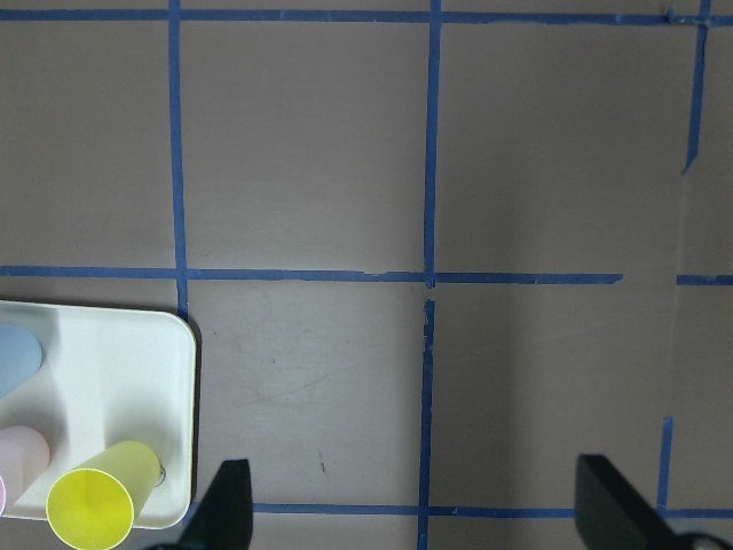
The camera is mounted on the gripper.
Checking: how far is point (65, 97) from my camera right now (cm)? about 48.5 cm
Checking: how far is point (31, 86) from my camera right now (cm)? about 48.4 cm
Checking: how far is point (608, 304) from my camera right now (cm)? about 51.7 cm
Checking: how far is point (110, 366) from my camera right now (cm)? about 52.7 cm
